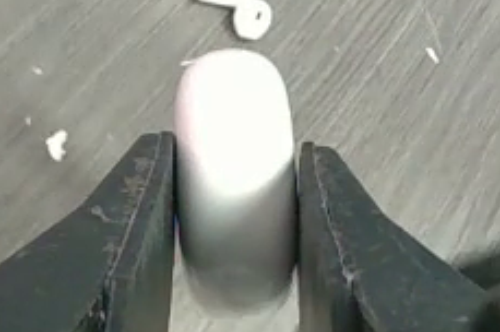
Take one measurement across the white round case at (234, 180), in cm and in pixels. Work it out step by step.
Actual size ~ 4.4 cm
Endpoints: (234, 49), (234, 309)
Size in pixels = 309 - 49 = 260 px
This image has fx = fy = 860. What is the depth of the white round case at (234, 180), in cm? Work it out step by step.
Distance = focal length * actual size / size in pixels = 860 * 4.4 / 260 = 14.6 cm
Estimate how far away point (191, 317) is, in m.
0.30
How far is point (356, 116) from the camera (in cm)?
36.2
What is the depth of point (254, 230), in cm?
13.5
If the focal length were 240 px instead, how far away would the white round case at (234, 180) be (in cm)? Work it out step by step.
Distance = focal length * actual size / size in pixels = 240 * 4.4 / 260 = 4.1 cm
